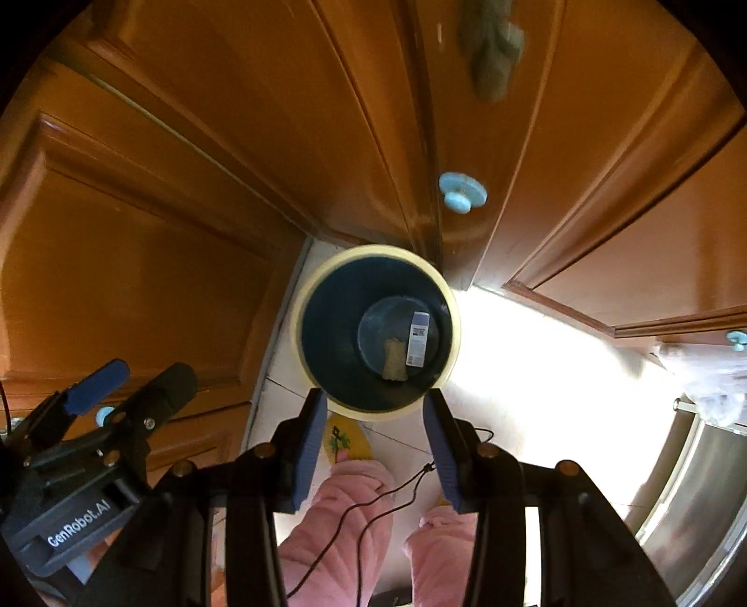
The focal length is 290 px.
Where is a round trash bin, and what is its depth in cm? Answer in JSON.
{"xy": [356, 314], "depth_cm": 54.6}
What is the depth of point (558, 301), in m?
0.384
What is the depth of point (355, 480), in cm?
48.6
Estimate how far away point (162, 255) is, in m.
0.283
